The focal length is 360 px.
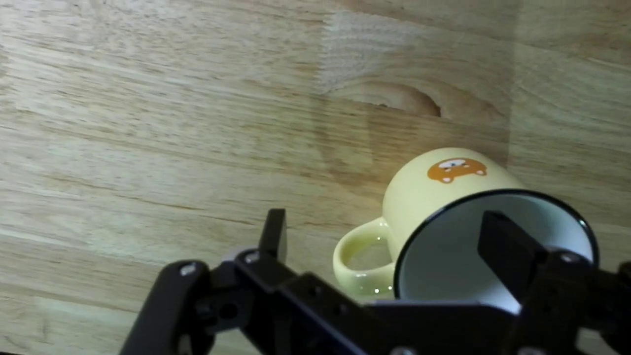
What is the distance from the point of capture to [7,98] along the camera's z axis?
23.9cm

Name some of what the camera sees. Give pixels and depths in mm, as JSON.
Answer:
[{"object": "cup", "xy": [418, 196], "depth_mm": 188}]

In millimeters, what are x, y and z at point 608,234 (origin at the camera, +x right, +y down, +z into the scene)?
(208, 39, 258)

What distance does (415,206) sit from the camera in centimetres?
18.5

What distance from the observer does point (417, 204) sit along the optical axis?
0.601 ft

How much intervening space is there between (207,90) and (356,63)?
96 mm

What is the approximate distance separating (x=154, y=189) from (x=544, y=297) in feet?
0.800

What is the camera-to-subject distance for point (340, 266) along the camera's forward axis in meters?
0.207

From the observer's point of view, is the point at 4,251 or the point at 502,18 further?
the point at 4,251

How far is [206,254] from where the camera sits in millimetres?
279

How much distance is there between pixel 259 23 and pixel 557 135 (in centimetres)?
20.1

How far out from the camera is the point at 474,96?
22.7cm

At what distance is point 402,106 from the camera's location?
0.231 m

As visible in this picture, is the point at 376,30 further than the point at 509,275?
Yes

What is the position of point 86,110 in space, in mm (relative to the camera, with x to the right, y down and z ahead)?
(-153, -46, 240)

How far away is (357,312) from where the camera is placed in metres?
0.084

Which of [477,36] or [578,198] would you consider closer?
[477,36]

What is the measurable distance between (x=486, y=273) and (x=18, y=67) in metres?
0.319
